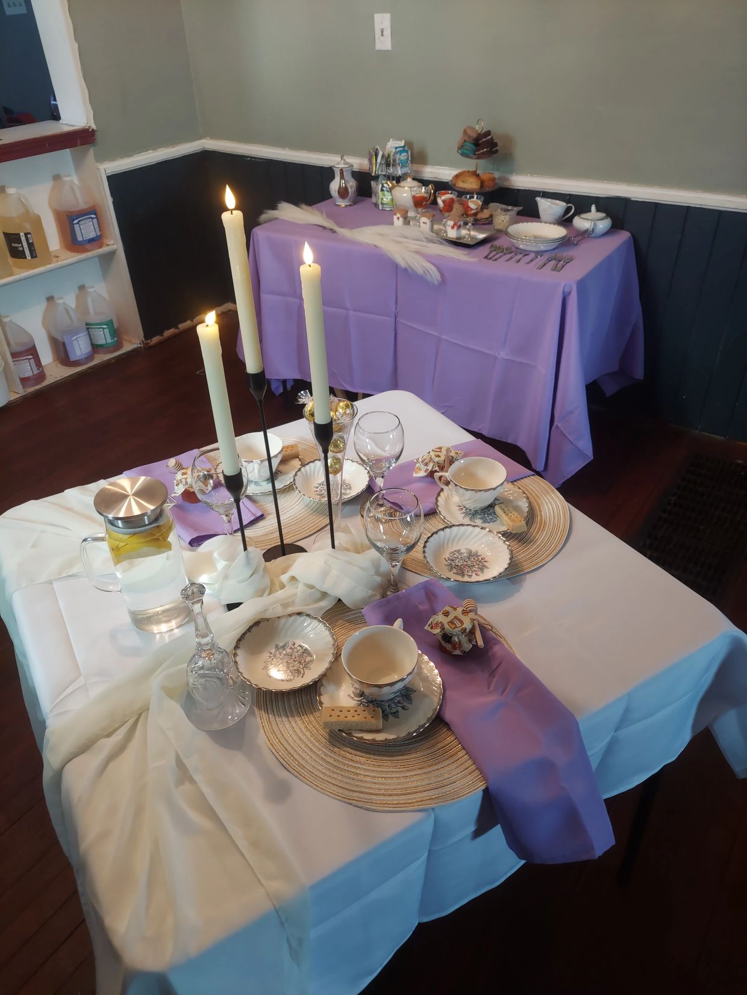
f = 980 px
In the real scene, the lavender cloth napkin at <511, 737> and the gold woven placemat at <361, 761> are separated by 0.2 meters, point to point.
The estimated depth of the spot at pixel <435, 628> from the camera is 1.4 meters.
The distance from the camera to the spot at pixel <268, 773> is 1.2 meters.
